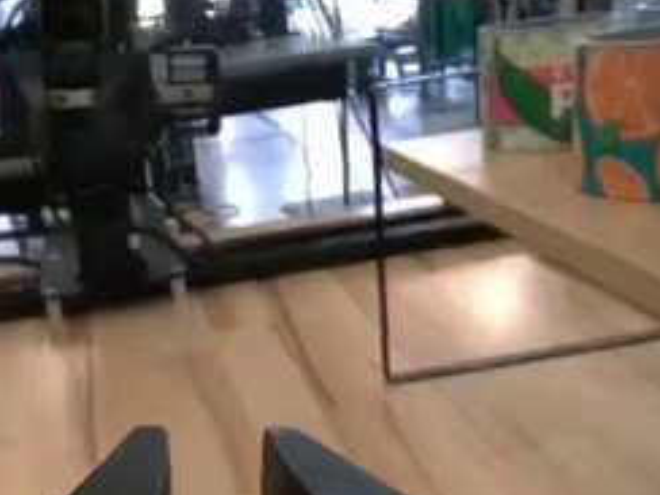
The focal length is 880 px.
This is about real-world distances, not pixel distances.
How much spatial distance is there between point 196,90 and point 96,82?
0.065m

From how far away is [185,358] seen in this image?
2.037 ft

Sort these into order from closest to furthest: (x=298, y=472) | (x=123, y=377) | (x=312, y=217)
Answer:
(x=298, y=472), (x=123, y=377), (x=312, y=217)

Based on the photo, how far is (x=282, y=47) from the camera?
4.276ft

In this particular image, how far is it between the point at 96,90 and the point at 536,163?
0.271 meters

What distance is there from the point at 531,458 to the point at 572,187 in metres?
0.154

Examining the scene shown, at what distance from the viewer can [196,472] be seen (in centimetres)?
47.2

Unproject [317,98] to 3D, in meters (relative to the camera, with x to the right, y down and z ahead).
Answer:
(-0.020, -0.192, 1.181)

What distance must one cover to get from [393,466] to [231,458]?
3.46 inches

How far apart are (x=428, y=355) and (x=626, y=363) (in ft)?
0.377

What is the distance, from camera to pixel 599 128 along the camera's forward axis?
1.199 ft

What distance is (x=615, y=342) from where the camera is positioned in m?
0.603

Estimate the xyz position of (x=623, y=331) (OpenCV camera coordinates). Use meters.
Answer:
(0.186, 0.056, 0.620)

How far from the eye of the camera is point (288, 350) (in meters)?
0.624

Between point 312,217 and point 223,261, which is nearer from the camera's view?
point 223,261

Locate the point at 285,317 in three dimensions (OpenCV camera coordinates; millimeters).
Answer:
(-36, 54, 683)

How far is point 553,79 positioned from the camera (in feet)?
1.456

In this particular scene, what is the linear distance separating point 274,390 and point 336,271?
9.12 inches

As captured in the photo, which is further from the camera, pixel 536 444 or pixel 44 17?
pixel 44 17

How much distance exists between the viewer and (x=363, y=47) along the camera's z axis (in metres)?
1.166

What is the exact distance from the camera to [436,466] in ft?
1.531

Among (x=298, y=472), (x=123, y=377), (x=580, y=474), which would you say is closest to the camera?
(x=298, y=472)

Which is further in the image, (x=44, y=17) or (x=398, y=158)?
(x=44, y=17)
